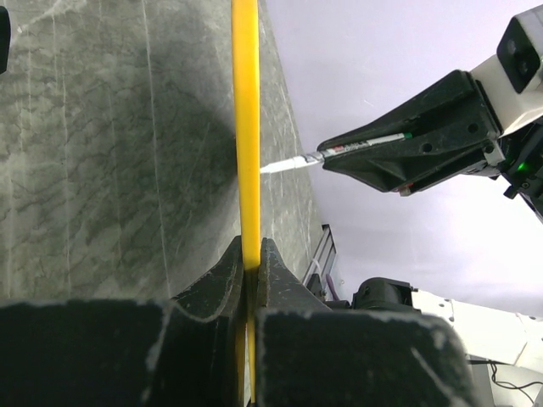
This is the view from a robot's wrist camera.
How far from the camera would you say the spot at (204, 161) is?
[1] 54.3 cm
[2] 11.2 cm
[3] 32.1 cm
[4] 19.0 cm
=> [3]
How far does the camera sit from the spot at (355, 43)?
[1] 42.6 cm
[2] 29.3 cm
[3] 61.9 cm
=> [3]
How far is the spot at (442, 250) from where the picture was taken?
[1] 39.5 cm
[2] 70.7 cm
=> [2]
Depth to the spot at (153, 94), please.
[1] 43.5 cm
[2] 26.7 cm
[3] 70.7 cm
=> [2]
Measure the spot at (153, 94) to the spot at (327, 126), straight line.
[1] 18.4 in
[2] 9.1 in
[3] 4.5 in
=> [1]
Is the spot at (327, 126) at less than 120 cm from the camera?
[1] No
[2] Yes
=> [2]
